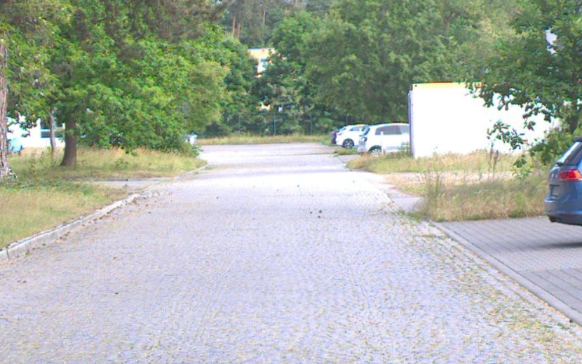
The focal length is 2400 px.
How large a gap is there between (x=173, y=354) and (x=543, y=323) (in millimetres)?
4277

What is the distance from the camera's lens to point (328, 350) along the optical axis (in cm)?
1692

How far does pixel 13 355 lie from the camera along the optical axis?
17.2 metres

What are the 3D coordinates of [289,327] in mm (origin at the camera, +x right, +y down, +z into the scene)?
(-16, 1135, 18904)

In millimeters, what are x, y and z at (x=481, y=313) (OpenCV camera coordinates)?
(1616, 1114, 20429)

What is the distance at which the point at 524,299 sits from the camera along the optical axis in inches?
883

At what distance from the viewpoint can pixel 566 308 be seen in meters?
21.9

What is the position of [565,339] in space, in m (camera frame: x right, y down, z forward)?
(2.09, 1.19, 18.29)

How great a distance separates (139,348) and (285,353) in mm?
1250

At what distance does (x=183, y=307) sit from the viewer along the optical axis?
21.2 meters

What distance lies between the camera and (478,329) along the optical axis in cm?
1881

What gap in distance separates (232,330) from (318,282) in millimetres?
5907

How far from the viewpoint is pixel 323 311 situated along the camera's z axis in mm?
20453

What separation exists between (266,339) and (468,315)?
2802 mm

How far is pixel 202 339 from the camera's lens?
1790 cm

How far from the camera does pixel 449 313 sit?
20.4 meters

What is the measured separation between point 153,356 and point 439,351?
2002 mm

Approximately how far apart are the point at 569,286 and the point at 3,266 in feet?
25.2
